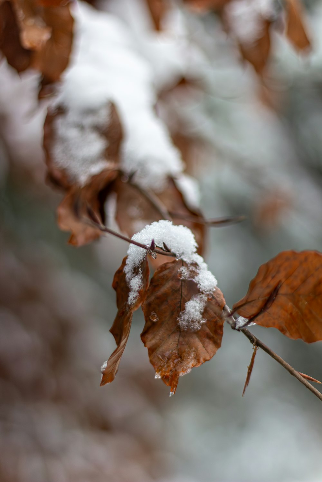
[request] Calculate the distance from the beech leaf at column 168, row 329 to the surface at column 304, row 296.
[reply] The distance is about 6.4 cm.
[request] If I'm looking through this camera, how far away is the beech leaf at column 168, row 329?
[reply] Maybe 19.4 cm.
[request] what is distance of the surface at column 304, row 296 to the camera
[reply] The camera is 19.8 cm from the surface at column 304, row 296.
[request] how far away is the surface at column 317, row 305 from the camera in this shot
[reply] Somewhere near 19.6 cm.
[request] Measure the surface at column 288, row 328 to the surface at column 317, row 305, straight line.
[reply] roughly 1.6 cm
